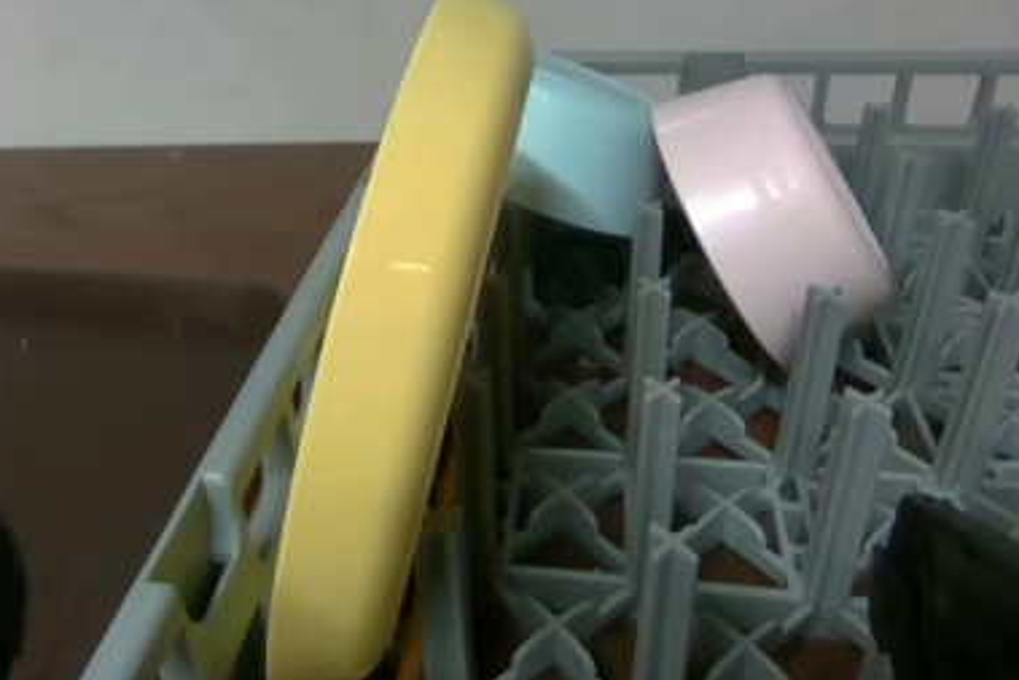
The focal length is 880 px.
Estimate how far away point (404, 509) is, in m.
0.154
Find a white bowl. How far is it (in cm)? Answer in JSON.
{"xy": [770, 205], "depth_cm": 29.8}
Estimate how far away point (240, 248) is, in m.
0.501
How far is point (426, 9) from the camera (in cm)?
56.9
